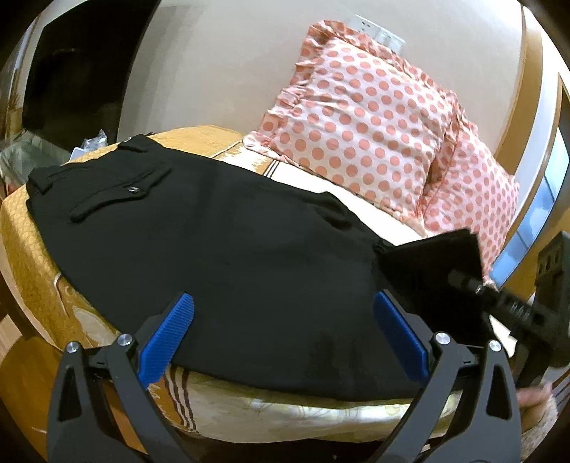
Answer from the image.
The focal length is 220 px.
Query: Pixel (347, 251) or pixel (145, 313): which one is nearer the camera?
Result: Pixel (145, 313).
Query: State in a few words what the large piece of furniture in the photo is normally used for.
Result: Sleeping or resting on
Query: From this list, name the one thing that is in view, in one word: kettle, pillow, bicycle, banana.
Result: Pillow
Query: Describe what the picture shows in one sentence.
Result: A black garment is spread across a bed with polka-dot pillows, and black gripper parts with blue pads are in the foreground.
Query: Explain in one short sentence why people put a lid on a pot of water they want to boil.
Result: A lid traps heat so the water boils faster.
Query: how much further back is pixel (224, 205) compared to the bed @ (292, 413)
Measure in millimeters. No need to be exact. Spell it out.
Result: One hundred six millimetres.
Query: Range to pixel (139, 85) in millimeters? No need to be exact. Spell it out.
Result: Five hundred seven millimetres.
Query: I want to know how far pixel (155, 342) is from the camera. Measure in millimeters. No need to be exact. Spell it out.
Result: Sixty-six millimetres.
